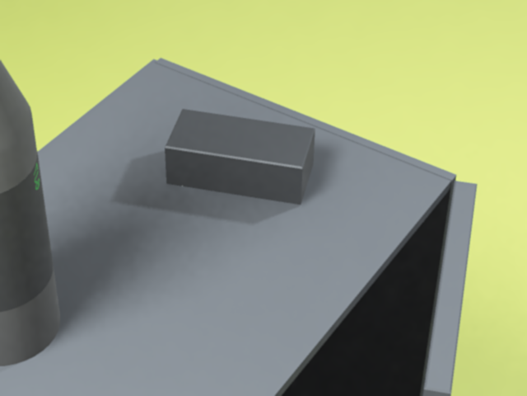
Prompt: What is the depth value of the box at pixel <240, 156>? [inches] Just the number.
Response: 28.6

Prompt: From the camera's point of view, is pixel <245, 374> or pixel <360, 88> farther away?
Response: pixel <360, 88>

Prompt: Give the depth of pixel <2, 129> relative to the camera. [inches] Just the number.
Response: 21.8

Prompt: i need the depth for pixel <398, 295>
[inches] Just the number.
Response: 33.3

Prompt: Say how far the box at pixel <240, 156> is from pixel <245, 374>. [inches] Just the number.
Response: 5.7

